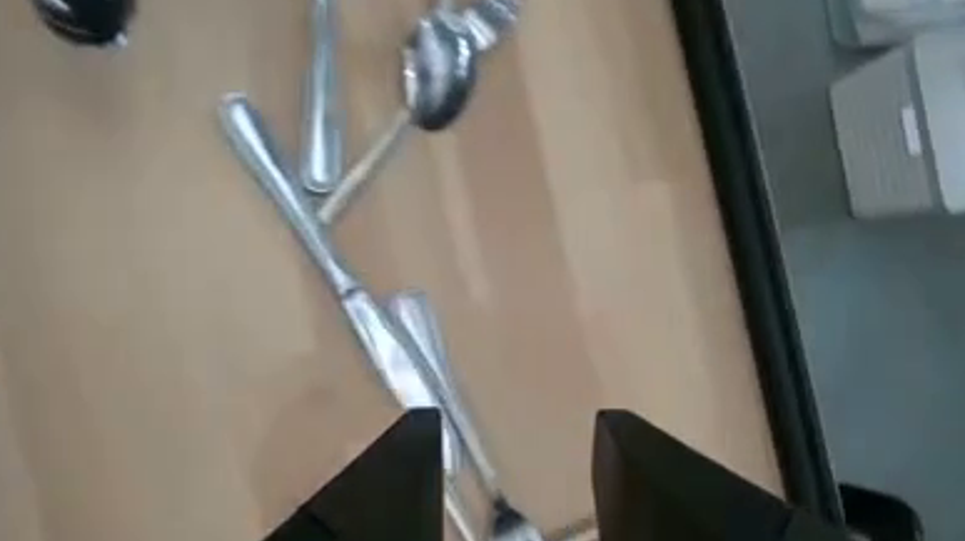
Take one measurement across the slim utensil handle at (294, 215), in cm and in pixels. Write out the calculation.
Physical span: about 11.0 cm
Edge pixels: (227, 99), (341, 295)
Span in the image = sqrt((341 - 227)^2 + (295 - 99)^2) = 227 px
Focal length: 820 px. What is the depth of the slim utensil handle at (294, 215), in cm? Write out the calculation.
Distance from the camera = focal length * physical span / span in the image = 820 * 11.0 / 227 = 39.7 cm
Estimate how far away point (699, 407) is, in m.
0.46
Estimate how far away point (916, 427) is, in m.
1.57
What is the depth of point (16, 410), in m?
0.36
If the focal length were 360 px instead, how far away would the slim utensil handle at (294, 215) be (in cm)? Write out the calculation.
Distance from the camera = focal length * physical span / span in the image = 360 * 11.0 / 227 = 17.4 cm
